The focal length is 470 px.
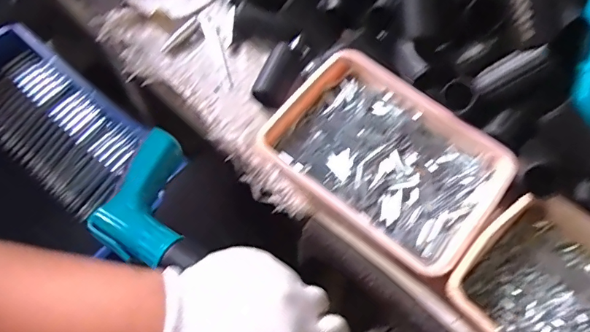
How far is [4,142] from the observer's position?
765 millimetres

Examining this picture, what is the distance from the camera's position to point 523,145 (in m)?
0.408

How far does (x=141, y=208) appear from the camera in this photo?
0.386 metres

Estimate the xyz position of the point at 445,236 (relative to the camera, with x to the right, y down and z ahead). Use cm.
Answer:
(13.3, 6.2, 41.2)

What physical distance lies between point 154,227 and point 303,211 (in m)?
0.139

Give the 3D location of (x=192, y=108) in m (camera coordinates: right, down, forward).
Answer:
(-0.103, -0.058, 0.472)

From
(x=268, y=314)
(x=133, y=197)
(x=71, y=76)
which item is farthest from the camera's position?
(x=71, y=76)

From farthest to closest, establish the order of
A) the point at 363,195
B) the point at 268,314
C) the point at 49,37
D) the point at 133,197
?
the point at 49,37 > the point at 363,195 > the point at 133,197 > the point at 268,314

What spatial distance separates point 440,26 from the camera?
0.433 m

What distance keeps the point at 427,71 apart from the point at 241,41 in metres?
0.201

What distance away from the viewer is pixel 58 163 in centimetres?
74.5

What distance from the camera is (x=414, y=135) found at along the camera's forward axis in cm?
44.0

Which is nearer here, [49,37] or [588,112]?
[588,112]

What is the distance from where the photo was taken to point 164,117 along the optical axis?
60.5 centimetres

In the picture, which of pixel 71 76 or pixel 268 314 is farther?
pixel 71 76

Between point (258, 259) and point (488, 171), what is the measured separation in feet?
0.780

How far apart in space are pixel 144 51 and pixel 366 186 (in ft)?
0.902

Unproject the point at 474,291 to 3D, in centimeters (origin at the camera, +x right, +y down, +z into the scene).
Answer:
(15.3, 10.7, 39.7)

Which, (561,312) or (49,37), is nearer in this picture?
(561,312)

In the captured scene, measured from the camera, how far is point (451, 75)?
0.424 m

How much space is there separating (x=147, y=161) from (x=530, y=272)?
34.4 centimetres

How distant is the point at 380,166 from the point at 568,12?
0.205 m

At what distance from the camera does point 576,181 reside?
394 mm
